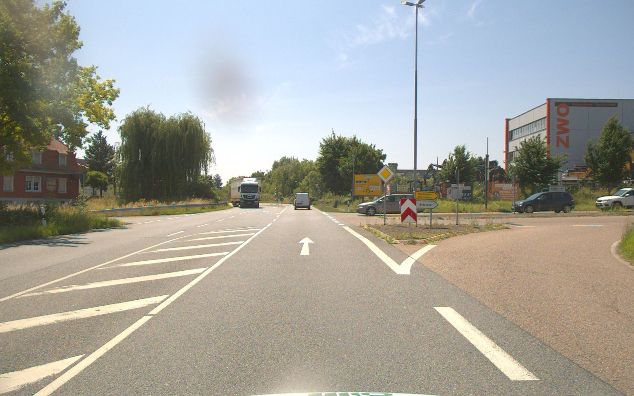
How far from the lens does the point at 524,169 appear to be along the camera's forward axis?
53077 mm

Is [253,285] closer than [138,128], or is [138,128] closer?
[253,285]

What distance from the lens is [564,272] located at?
35.6 ft

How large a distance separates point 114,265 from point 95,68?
58.5ft

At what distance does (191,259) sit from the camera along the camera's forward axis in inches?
513

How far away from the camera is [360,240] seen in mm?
17428

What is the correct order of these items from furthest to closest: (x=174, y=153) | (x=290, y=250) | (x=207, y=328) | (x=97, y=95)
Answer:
(x=174, y=153), (x=97, y=95), (x=290, y=250), (x=207, y=328)

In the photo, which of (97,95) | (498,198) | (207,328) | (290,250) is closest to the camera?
(207,328)

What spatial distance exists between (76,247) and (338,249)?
809 centimetres

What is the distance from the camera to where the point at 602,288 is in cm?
905

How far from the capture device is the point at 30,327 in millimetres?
6355

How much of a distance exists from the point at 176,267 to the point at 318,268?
310 cm

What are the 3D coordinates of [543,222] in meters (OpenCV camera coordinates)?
(11.73, 1.41, 28.27)

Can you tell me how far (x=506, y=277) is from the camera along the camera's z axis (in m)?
10.0

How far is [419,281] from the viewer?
9.61 m

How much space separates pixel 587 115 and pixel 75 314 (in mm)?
79838

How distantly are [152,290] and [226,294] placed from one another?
1.43 metres

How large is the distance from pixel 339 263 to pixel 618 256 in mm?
7558

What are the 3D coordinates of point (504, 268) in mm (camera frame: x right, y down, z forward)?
(3908, 1494, 11408)

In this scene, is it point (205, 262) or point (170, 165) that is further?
point (170, 165)

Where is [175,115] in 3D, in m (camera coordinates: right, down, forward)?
(-21.15, -10.87, 76.98)

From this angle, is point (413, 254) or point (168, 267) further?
point (413, 254)

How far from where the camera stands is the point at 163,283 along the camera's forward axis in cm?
955
